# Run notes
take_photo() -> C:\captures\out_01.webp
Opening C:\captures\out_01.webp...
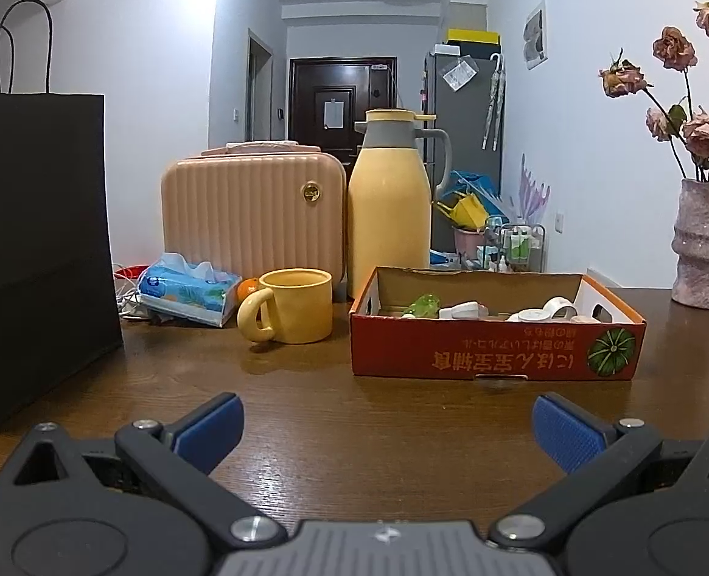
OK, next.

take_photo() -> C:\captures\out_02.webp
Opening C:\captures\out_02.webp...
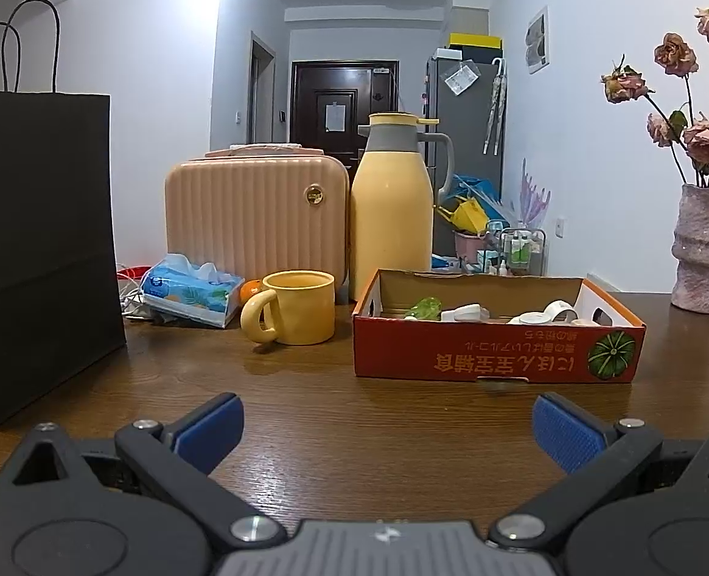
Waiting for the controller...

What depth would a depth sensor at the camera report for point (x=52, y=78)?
Roughly 2641mm

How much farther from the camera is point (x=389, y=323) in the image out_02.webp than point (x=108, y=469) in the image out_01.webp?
381mm

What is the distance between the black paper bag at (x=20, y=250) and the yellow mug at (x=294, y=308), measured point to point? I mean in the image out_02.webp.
Roughly 335mm

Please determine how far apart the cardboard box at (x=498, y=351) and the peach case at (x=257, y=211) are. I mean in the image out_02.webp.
Roughly 430mm

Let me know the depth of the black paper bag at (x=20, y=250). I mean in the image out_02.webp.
Roughly 372mm

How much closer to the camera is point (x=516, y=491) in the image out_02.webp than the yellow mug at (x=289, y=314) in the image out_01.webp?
262mm

